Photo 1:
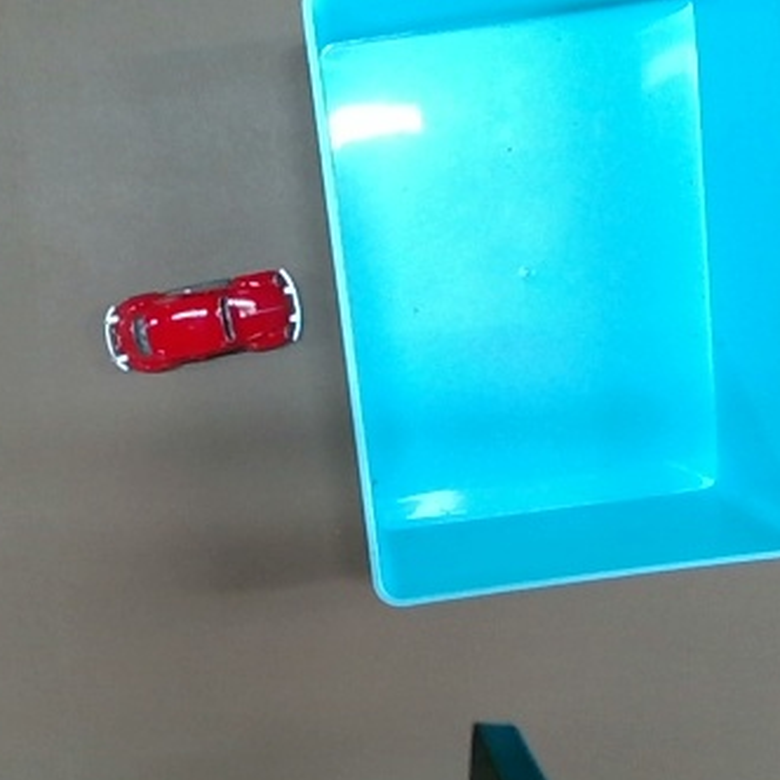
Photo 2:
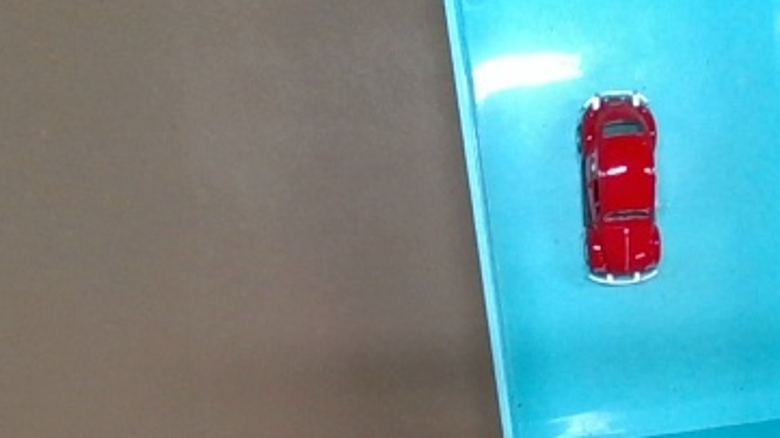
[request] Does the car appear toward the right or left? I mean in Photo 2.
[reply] right
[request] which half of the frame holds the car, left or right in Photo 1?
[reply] left
